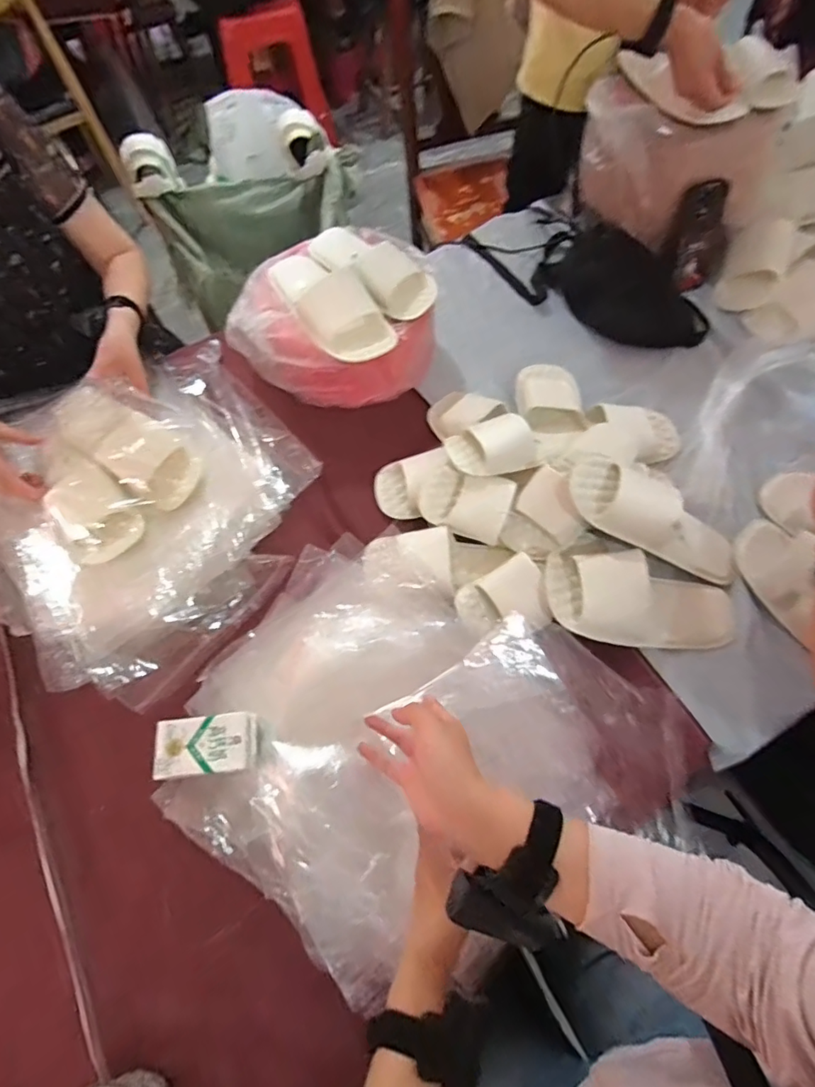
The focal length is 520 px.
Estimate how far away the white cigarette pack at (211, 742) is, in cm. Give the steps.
Edges: (154, 752), (258, 739)
True size parallel to the image plane ~ 12.5 cm
Size in pixels = sqrt((258 - 154)**2 + (752 - 739)**2) = 105 px
Distance = focal length * true size / size in pixels = 520 * 12.5 / 105 = 61.9 cm
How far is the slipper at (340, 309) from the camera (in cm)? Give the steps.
Edges: (294, 255), (372, 359)
True size parallel to the image plane ~ 19.4 cm
Size in pixels = sqrt((372 - 294)**2 + (359 - 255)**2) = 130 px
Distance = focal length * true size / size in pixels = 520 * 19.4 / 130 = 77.6 cm
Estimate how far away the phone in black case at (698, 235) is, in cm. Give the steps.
Edges: (707, 180), (698, 288)
True size parallel to the image plane ~ 18.4 cm
Size in pixels = sqrt((707 - 698)**2 + (288 - 180)**2) = 108 px
Distance = focal length * true size / size in pixels = 520 * 18.4 / 108 = 88.6 cm
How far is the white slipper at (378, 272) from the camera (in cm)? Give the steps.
Edges: (329, 229), (430, 307)
True size parallel to the image plane ~ 19.8 cm
Size in pixels = sqrt((430 - 329)**2 + (307 - 229)**2) = 128 px
Distance = focal length * true size / size in pixels = 520 * 19.8 / 128 = 80.4 cm
